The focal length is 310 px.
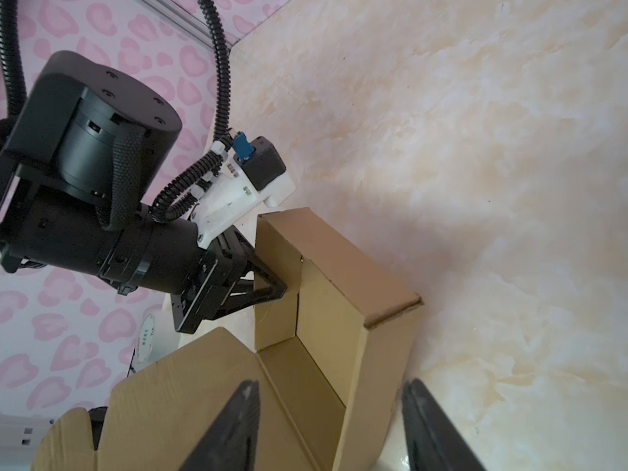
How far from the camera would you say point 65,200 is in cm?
19.4

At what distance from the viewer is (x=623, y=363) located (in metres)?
0.169

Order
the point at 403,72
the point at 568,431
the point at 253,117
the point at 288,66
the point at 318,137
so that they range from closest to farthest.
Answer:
1. the point at 568,431
2. the point at 403,72
3. the point at 318,137
4. the point at 288,66
5. the point at 253,117

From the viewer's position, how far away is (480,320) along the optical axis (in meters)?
0.228

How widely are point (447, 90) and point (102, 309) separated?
786 millimetres

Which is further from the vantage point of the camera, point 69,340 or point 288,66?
point 69,340

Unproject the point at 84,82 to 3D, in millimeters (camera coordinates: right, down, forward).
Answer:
(-114, -72, 158)

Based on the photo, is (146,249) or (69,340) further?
(69,340)

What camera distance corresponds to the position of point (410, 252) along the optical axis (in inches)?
11.12

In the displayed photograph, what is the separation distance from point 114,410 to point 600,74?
39.3 cm

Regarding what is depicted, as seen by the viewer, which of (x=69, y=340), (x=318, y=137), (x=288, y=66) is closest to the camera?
(x=318, y=137)

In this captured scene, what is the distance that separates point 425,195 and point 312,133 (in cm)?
21.0

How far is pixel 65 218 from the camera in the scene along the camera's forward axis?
194mm

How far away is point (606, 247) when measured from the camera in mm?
183

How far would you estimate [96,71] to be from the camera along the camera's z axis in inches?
6.88

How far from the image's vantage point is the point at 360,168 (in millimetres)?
351

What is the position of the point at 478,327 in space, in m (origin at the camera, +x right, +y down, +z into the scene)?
(0.122, 0.063, 0.228)

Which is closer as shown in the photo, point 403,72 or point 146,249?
point 146,249

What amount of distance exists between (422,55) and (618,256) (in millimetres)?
246

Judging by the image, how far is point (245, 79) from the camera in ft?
2.161

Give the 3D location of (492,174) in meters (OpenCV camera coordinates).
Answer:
(0.143, -0.046, 0.242)

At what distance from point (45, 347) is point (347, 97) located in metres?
0.743

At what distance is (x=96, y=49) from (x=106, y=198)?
27.01 inches
